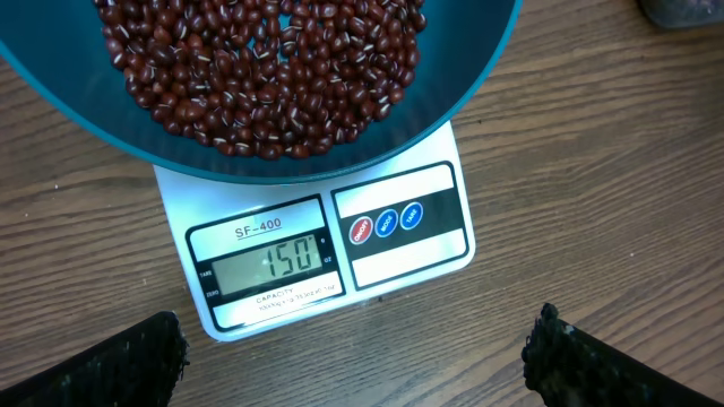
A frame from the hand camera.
| TCP approach offset of the white scale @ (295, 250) (centimetres) | 8.8 |
| the white scale left/right of gripper | left |
